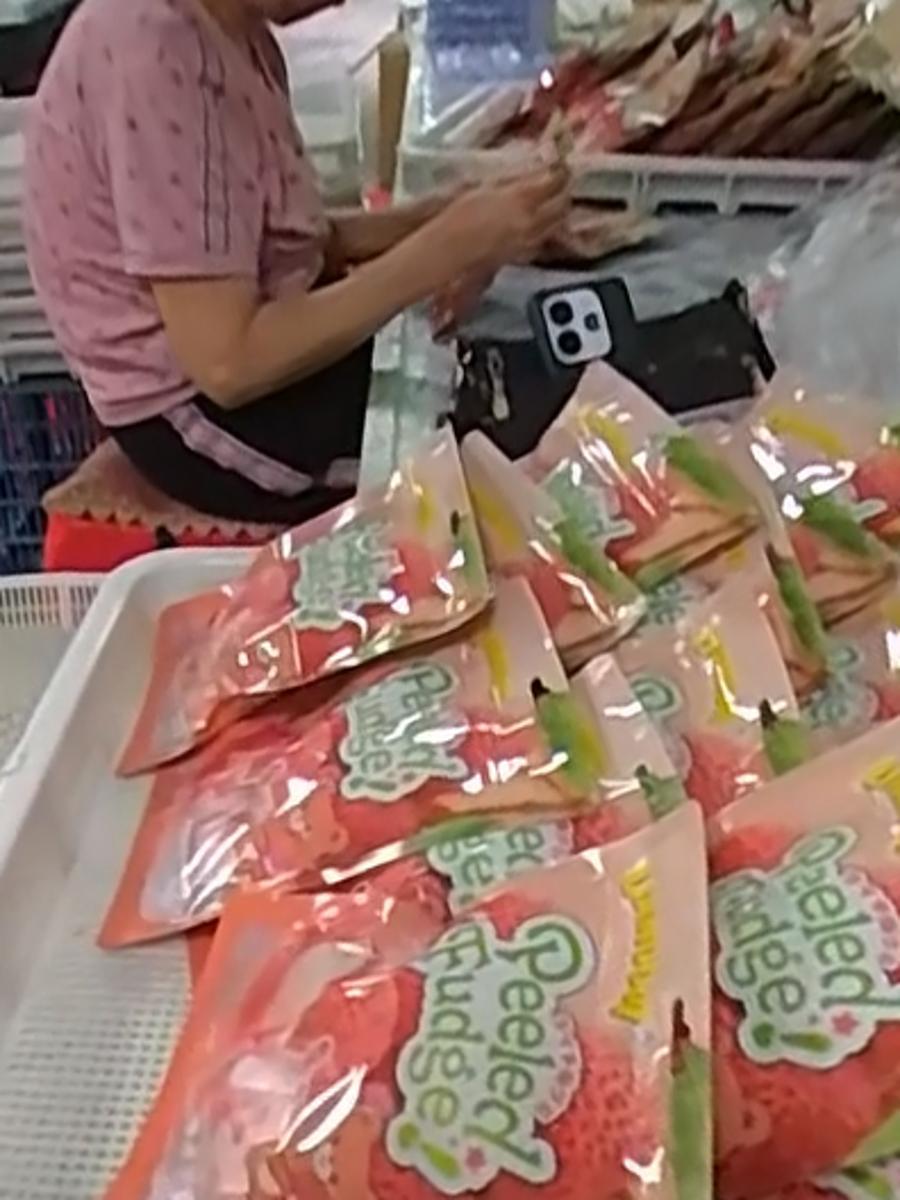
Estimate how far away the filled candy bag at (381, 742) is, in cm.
61.1
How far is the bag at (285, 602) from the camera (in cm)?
70.9
